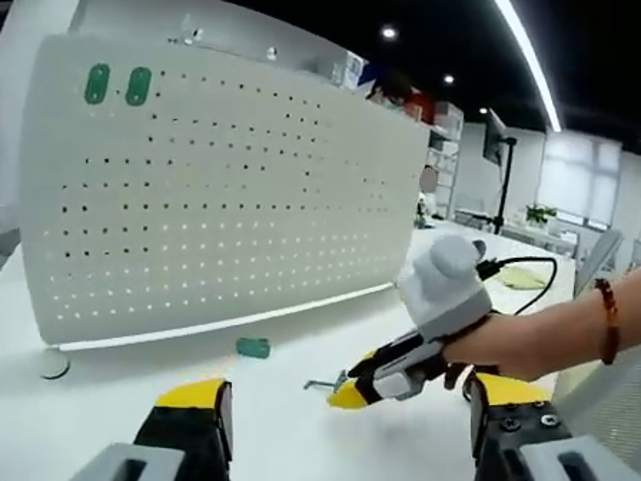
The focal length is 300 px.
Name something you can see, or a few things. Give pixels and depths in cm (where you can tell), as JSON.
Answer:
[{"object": "table", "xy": [37, 434]}, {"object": "mounting plate", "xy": [209, 205], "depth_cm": 36.3}, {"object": "beaded bracelet", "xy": [613, 328]}, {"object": "hook assembly", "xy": [314, 382], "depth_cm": 32.9}]

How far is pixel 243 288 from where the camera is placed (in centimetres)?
43.1

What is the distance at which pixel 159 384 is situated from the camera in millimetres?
277

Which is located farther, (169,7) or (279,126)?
(169,7)

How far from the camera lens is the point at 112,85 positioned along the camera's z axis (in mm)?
238

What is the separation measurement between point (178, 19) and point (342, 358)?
3.02m

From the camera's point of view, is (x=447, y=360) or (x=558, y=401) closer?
(x=447, y=360)

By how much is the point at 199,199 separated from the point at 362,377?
0.27 meters

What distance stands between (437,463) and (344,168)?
436 millimetres

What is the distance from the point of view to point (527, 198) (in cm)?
477.4

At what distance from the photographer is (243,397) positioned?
29.1cm

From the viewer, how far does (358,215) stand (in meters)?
0.54

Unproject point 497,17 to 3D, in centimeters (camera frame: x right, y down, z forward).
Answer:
(177.1, -233.6, 209.7)

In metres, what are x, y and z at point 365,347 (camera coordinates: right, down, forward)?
(0.065, 0.157, 0.423)

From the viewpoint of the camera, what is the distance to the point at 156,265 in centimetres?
33.7

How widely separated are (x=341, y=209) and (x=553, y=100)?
4.46 metres

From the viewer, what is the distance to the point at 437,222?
1.90 metres

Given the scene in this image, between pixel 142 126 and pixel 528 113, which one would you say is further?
pixel 528 113
